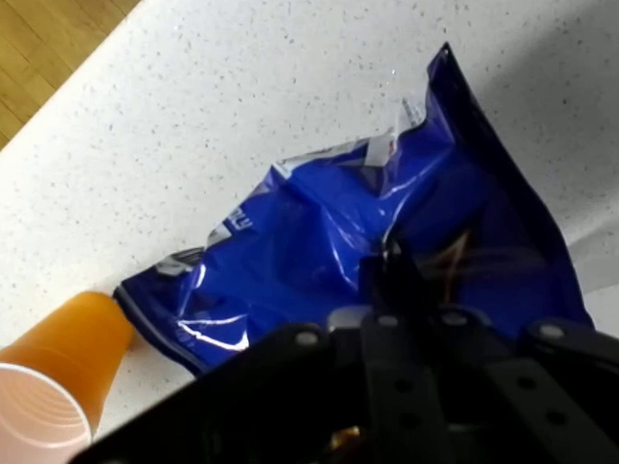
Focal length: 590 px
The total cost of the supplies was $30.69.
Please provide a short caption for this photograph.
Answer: Gripper over a blue packet
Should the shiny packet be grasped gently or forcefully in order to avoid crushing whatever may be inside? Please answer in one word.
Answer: Gently
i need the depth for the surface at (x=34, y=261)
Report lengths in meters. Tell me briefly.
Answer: Around 0.428 m.
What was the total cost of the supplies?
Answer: The total cost of the supplies was $30.69.
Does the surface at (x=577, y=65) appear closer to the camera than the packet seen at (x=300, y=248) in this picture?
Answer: no
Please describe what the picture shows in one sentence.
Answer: A black gripper is positioned over a shiny blue packet on a speckled white surface, with an orange cup lying beside it and a wooden floor visible in the corner.
